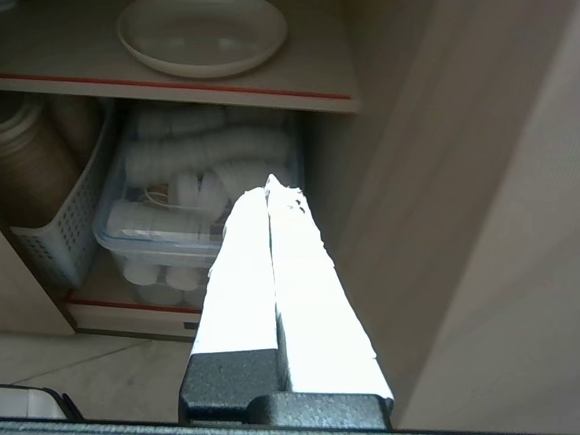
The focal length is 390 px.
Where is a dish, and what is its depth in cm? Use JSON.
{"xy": [202, 37], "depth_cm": 49.2}
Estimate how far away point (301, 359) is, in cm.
7.2
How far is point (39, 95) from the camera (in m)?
0.556
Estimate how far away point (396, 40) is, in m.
0.320
